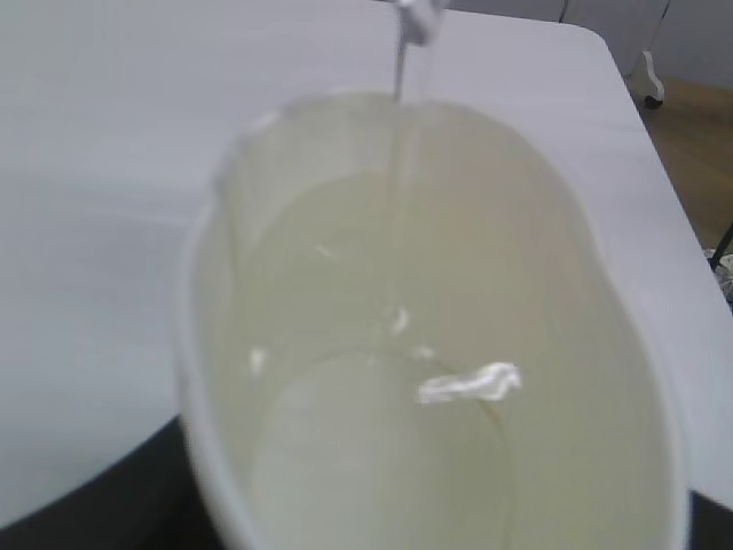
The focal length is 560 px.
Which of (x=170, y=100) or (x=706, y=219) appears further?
(x=706, y=219)

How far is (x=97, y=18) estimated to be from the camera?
40.1cm

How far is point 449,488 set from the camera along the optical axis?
0.176m

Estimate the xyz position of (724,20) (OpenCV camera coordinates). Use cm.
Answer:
(105.2, -69.5, 166.7)

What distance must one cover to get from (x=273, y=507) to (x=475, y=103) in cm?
27.2

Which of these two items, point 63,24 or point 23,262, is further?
point 63,24

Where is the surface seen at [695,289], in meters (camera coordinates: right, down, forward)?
(0.146, 0.015, 0.253)

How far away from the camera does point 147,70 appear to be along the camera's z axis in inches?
13.99

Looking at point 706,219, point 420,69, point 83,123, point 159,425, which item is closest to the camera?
point 159,425

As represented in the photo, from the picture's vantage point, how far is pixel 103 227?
253 mm

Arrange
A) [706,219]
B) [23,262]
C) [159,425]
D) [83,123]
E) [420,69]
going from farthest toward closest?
[706,219]
[420,69]
[83,123]
[23,262]
[159,425]

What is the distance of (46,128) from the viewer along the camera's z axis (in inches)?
11.91

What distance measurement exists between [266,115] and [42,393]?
0.636 ft

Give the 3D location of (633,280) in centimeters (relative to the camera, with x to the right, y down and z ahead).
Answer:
(12.0, 1.1, 25.4)

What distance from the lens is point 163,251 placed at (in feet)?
0.802

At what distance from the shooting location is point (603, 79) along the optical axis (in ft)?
1.296

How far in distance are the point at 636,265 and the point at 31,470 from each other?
0.823ft

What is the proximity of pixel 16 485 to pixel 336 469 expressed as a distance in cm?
9.6

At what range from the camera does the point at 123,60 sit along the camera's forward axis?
0.362m

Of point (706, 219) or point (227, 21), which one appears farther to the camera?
point (706, 219)

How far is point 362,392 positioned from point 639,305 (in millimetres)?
128

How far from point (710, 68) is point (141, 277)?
6.634ft

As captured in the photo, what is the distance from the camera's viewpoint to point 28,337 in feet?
0.684
